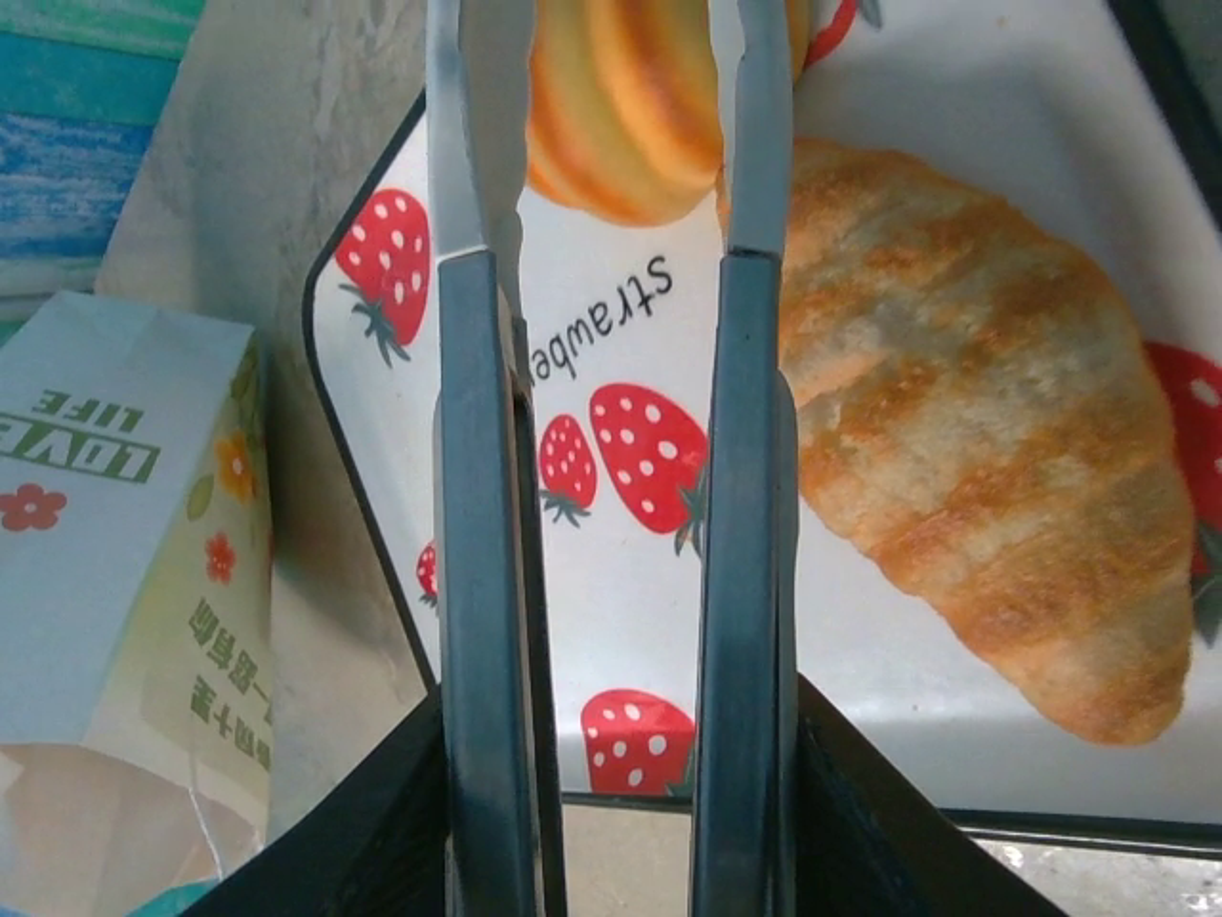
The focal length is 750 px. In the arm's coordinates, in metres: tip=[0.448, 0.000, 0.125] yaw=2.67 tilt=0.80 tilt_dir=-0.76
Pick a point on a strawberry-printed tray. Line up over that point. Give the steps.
Strawberry-printed tray: pixel (1024, 96)
Going straight down, the gripper lands at: (881, 552)
Offset right in the image ≈ 0.002 m
Offset up in the image ≈ 0.084 m
Image right, in the arm's axes = (cos(yaw), sin(yaw)) = (cos(2.67), sin(2.67)) = (-0.891, 0.454)
Image up, in the arm's axes = (-sin(yaw), cos(yaw)) = (-0.454, -0.891)
Move = offset right × image right + offset up × image up = 0.002 × (-0.891, 0.454) + 0.084 × (-0.454, -0.891) = (-0.040, -0.074) m
Target = tip + move = (0.448, 0.000) + (-0.040, -0.074) = (0.408, -0.074) m
Length of the move = √((-0.040)² + (-0.074)²) = 0.084 m
Lined up to begin with (within 0.02 m)? 0.084 ≥ 0.02, so no
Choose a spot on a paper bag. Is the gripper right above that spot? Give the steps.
Paper bag: pixel (134, 469)
Going straight down, the gripper lands at: (881, 552)
Offset right in the image ≈ -0.368 m
Offset up in the image ≈ -0.049 m (measured in the arm's xy plane; from this camera angle, the point appears above the landing spot)
Image right, in the arm's axes = (cos(yaw), sin(yaw)) = (cos(2.67), sin(2.67)) = (-0.891, 0.454)
Image up, in the arm's axes = (-sin(yaw), cos(yaw)) = (-0.454, -0.891)
Move = offset right × image right + offset up × image up = -0.368 × (-0.891, 0.454) + (-0.049) × (-0.454, -0.891) = (0.350, -0.123) m
Target = tip + move = (0.448, 0.000) + (0.350, -0.123) = (0.798, -0.123) m
Length of the move = √(0.350² + (-0.123)²) = 0.371 m
Lined up (within 0.02 m)? 0.371 ≥ 0.02, so no
